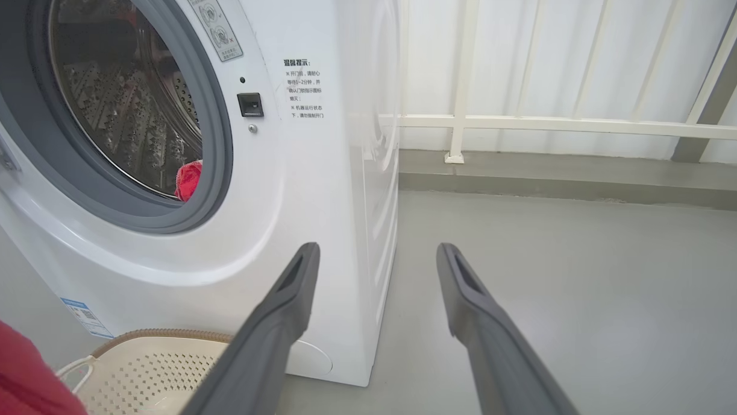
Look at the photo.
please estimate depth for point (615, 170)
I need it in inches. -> The depth is 41.8 in.
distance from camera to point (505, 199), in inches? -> Around 41.6 in.
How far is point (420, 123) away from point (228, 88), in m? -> 0.965 m or so.
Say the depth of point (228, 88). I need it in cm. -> The camera is 28.3 cm from point (228, 88).
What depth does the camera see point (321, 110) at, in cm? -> Close to 25.7 cm.
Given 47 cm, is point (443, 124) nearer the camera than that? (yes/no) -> No.
